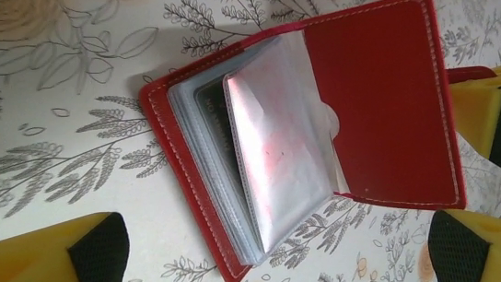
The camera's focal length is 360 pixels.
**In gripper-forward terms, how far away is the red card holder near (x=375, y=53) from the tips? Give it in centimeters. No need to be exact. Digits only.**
8

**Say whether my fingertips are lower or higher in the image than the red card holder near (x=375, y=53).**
lower

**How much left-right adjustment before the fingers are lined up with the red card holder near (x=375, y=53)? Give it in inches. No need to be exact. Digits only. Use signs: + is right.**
2

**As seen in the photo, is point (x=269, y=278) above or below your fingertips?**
below

